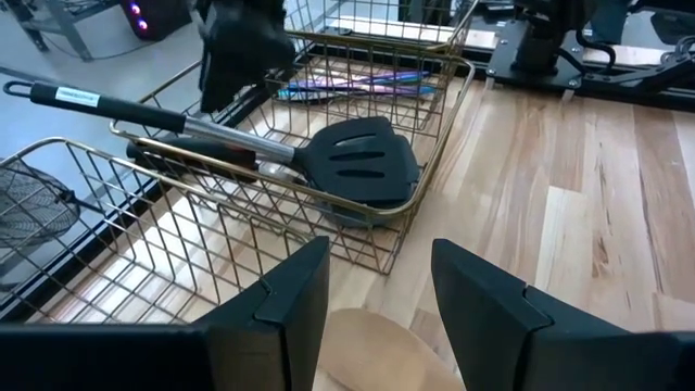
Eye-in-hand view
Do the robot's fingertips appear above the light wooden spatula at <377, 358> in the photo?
Yes.
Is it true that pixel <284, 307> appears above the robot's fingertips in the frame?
No.
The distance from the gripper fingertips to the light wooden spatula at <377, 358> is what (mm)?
Looks like 202 millimetres.
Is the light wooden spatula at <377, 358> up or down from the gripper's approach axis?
You'd move down.
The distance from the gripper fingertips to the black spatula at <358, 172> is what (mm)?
Looks like 274 millimetres.
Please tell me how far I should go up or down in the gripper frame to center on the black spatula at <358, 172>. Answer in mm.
The gripper should go 47 millimetres down.
